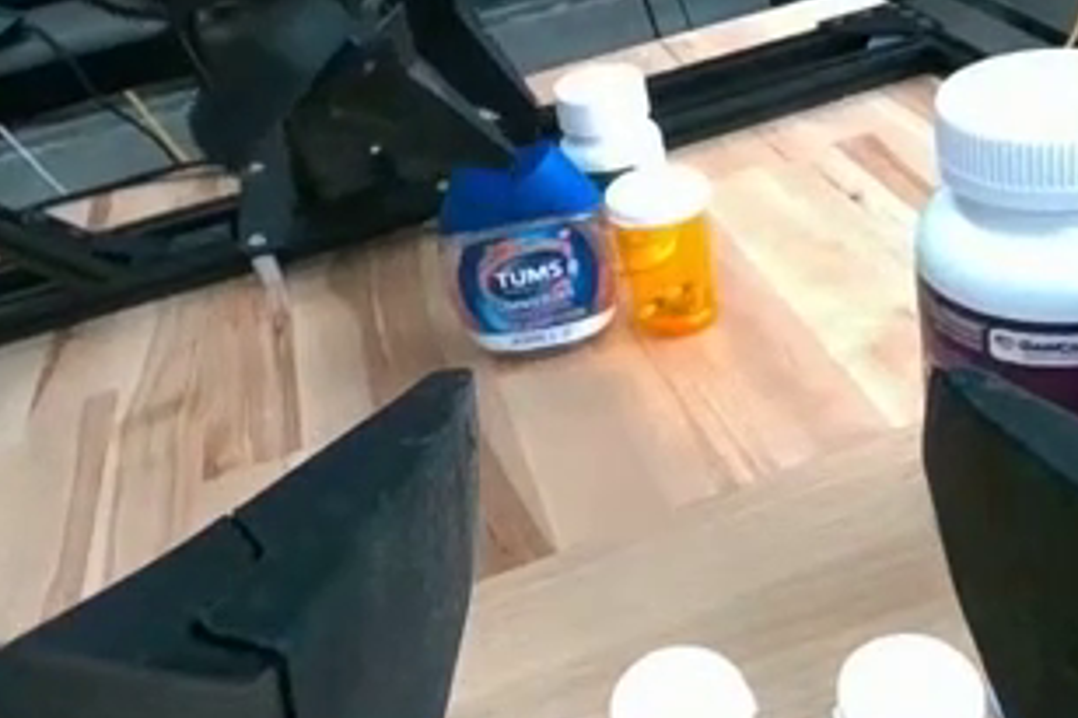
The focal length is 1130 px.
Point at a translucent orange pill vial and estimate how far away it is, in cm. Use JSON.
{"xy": [656, 197], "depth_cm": 48.2}
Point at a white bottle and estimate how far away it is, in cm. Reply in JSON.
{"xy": [1055, 222], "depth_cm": 24.3}
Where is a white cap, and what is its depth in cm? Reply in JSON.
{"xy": [1055, 117], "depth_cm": 24.2}
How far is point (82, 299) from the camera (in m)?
0.60
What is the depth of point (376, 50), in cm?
39.6
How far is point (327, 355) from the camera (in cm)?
53.2
